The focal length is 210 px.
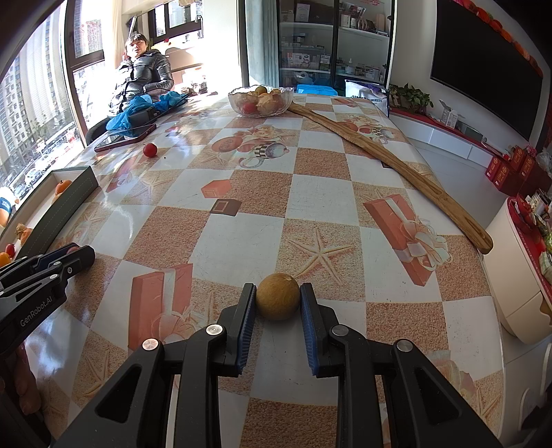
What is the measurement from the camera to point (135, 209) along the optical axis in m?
0.184

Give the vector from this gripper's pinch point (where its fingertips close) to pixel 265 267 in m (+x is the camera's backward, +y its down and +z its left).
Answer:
(-0.013, -0.015, 0.010)

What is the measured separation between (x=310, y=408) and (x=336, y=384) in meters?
0.019

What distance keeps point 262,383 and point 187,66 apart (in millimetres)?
1917

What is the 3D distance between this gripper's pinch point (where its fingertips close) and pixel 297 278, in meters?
0.016

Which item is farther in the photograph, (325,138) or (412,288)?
(325,138)

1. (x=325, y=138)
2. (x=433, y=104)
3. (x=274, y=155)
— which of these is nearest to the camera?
(x=274, y=155)

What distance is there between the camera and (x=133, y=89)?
959 mm

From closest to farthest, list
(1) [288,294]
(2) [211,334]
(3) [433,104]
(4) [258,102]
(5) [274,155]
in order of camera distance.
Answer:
(2) [211,334]
(1) [288,294]
(5) [274,155]
(4) [258,102]
(3) [433,104]

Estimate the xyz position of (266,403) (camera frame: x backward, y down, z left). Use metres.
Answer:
(-0.086, 0.087, 0.006)

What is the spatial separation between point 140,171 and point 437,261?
0.349m

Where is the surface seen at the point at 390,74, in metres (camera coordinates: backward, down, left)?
(-1.182, -1.312, -0.908)

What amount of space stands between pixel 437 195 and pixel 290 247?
0.170 m

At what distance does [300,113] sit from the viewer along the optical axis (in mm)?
353

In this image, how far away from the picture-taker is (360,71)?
1298mm

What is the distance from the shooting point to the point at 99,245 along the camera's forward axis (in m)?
0.153

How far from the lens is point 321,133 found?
0.292 metres

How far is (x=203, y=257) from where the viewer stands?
0.147m

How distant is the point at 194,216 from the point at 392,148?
0.911ft

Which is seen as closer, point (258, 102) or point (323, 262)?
point (323, 262)

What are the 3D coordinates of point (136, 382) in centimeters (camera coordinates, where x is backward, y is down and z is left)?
(-4.5, 4.8, 4.7)

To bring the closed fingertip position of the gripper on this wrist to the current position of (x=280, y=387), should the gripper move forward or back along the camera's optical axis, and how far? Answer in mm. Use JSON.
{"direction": "back", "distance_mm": 37}

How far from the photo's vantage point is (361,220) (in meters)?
0.171

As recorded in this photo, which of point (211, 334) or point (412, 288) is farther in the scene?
point (412, 288)

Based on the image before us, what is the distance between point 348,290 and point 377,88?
66.48 inches

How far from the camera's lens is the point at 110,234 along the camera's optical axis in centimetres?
16.2

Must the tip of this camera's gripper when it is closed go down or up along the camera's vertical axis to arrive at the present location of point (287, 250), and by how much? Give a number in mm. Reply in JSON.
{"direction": "up", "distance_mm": 26}
